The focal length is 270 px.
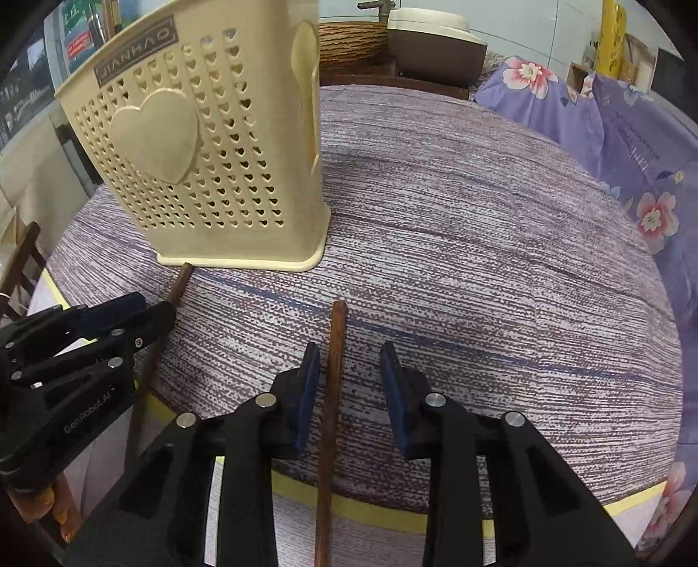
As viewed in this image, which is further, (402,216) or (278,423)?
(402,216)

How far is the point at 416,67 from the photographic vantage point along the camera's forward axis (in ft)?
1.443

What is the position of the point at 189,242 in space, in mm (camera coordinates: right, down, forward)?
(-102, -25, 148)

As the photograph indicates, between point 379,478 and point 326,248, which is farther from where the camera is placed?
point 326,248

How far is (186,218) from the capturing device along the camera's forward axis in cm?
12.9

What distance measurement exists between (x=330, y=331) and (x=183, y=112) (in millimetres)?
124

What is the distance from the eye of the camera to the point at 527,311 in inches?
5.36

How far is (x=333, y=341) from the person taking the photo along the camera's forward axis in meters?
0.130

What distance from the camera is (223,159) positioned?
9.6 cm

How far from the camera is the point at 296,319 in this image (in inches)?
5.53

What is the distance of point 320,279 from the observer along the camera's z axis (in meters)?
0.155

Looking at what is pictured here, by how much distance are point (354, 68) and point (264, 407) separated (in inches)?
28.96

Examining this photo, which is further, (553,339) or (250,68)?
(553,339)

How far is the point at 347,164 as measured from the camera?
22.5cm

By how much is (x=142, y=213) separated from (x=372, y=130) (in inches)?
9.66

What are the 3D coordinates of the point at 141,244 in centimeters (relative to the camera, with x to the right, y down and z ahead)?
(-18.2, -3.2, 18.1)
